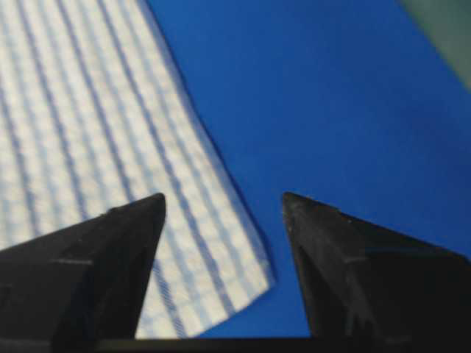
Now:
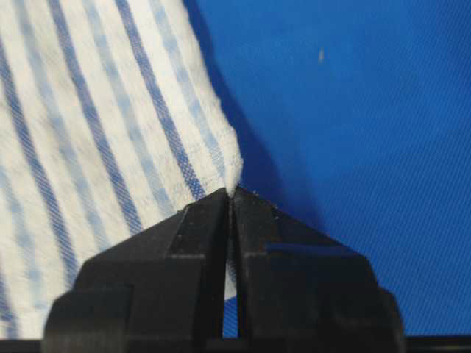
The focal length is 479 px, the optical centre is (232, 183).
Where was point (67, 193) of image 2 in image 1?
out of view
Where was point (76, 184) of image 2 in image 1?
out of view
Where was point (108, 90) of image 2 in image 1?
out of view
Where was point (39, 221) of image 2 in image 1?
out of view
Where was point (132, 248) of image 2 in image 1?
on the gripper
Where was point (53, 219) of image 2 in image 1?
out of view
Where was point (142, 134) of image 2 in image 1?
out of view
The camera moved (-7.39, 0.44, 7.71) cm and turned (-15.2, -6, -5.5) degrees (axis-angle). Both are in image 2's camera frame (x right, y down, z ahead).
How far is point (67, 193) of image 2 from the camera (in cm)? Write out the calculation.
Match in image 1: out of view, so can't triangulate
Depth by eye ≈ 17.6 cm
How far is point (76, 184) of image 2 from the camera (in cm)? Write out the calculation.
Match in image 1: out of view, so can't triangulate
Depth by eye ≈ 17.6 cm
